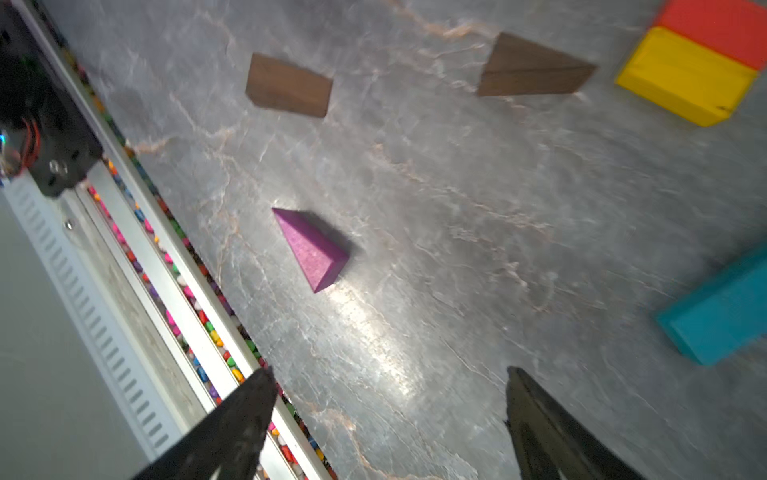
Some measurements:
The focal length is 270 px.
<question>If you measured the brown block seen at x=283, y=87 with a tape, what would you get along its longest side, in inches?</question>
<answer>Roughly 2.3 inches.</answer>
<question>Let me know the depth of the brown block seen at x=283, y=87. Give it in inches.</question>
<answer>About 8.0 inches.</answer>
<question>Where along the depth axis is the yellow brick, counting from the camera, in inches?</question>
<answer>I'd estimate 6.1 inches.</answer>
